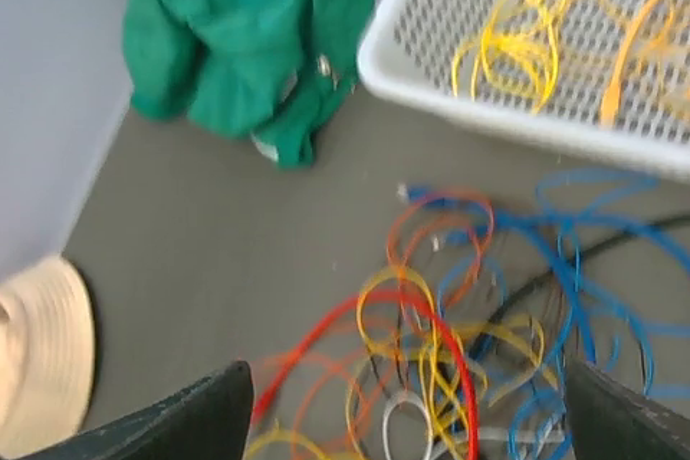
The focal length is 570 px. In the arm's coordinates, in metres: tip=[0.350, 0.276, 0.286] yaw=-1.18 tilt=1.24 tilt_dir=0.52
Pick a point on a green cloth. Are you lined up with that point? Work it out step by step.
Green cloth: pixel (242, 36)
Where the gripper would land if lowered straight down: (550, 450)
Error right in the image ≈ -0.199 m
Error up in the image ≈ 0.312 m
Image right, in the arm's axes = (cos(yaw), sin(yaw)) = (cos(-1.18), sin(-1.18)) = (0.381, -0.925)
Image up, in the arm's axes = (-sin(yaw), cos(yaw)) = (0.925, 0.381)
Move = error right × image right + error up × image up = -0.199 × (0.381, -0.925) + 0.312 × (0.925, 0.381) = (0.213, 0.303) m
Target = tip + move = (0.350, 0.276) + (0.213, 0.303) = (0.563, 0.579) m
Distance to move = √(0.213² + 0.303²) = 0.370 m
Lined up (within 0.02 m)? 0.370 ≥ 0.02, so no
